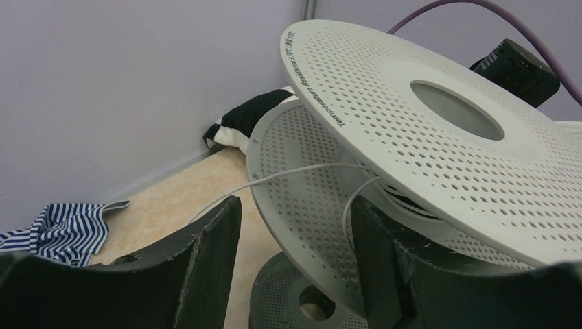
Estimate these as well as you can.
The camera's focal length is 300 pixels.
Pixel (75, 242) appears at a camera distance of 0.513 m.
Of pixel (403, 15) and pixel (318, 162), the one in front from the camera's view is pixel (318, 162).
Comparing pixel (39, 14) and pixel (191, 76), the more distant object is pixel (191, 76).
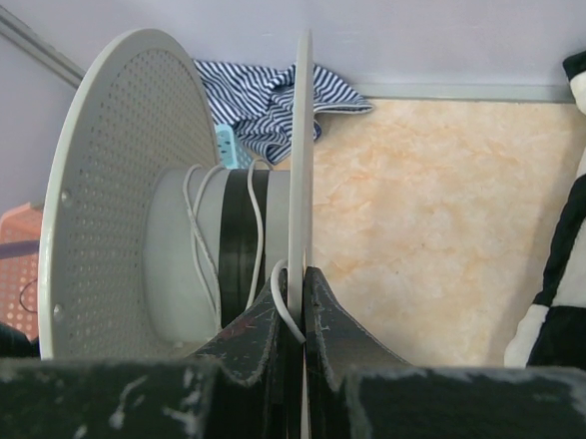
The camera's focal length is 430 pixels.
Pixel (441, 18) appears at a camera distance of 0.498 m.
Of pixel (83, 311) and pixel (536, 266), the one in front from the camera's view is pixel (83, 311).
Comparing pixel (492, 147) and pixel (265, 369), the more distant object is pixel (492, 147).
